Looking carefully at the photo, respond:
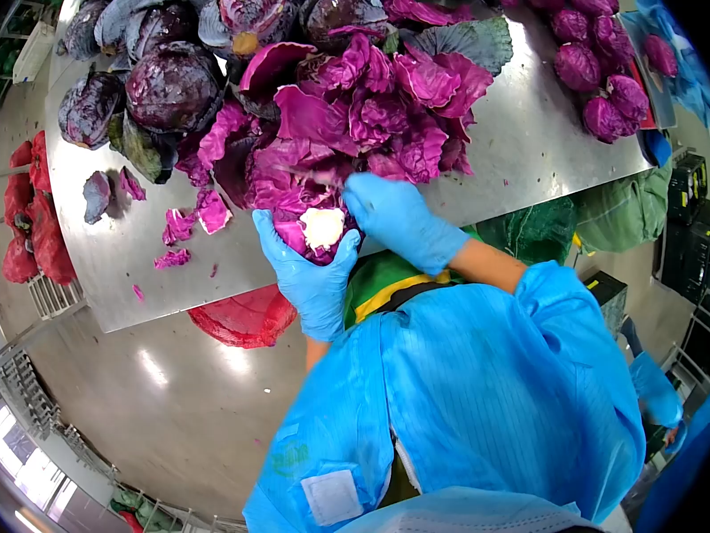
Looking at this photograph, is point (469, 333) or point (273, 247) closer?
point (469, 333)

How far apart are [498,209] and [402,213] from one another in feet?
0.77

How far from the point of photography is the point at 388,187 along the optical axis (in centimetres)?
28.8

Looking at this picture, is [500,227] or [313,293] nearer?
[313,293]

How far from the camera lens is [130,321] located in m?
0.47

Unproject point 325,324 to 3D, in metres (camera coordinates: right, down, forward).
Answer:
(-0.034, 0.068, 0.318)

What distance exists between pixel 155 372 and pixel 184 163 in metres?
1.82

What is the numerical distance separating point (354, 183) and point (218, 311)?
1.31 m

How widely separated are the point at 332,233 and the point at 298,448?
0.22 metres

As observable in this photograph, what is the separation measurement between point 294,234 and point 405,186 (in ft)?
0.45

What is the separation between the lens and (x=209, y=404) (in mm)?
1559

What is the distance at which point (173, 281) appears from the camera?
1.434ft

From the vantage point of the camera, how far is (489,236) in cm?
108.5

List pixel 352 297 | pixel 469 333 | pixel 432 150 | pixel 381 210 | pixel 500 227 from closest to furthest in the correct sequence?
pixel 469 333, pixel 381 210, pixel 432 150, pixel 352 297, pixel 500 227

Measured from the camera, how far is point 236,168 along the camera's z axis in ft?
1.18

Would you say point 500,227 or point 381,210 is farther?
point 500,227

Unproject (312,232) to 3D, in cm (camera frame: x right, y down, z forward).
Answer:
(-4.7, -3.7, 29.6)

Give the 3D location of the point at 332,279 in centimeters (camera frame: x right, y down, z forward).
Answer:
(-2.5, 1.4, 30.5)

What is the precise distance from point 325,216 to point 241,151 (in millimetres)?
184

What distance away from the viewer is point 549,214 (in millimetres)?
850

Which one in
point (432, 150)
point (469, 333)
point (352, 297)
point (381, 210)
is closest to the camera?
point (469, 333)

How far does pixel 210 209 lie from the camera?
383mm

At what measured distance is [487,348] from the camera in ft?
0.64
